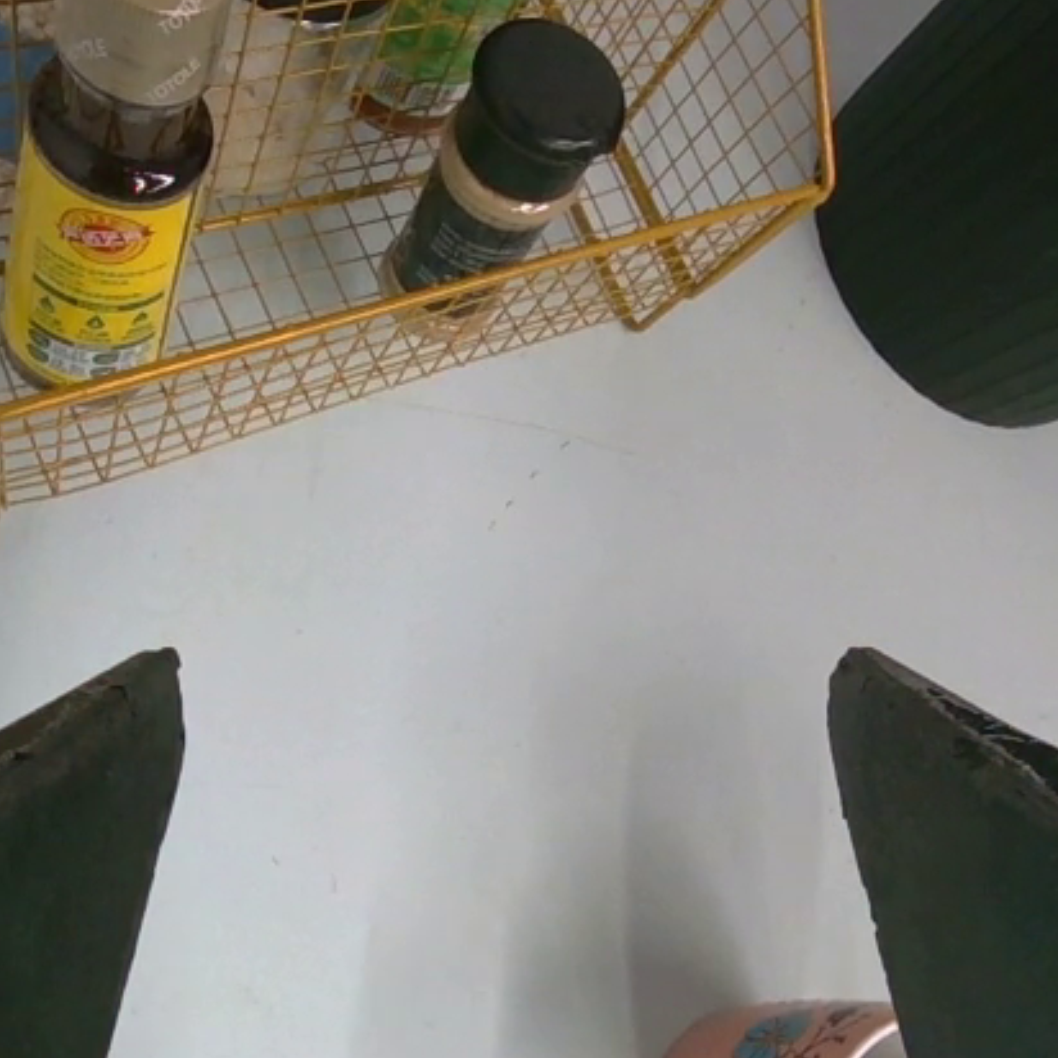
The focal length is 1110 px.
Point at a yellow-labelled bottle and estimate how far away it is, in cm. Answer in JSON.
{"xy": [119, 124], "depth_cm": 21.1}
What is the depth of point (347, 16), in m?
0.28
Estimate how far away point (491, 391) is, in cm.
41.0
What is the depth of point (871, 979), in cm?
41.3
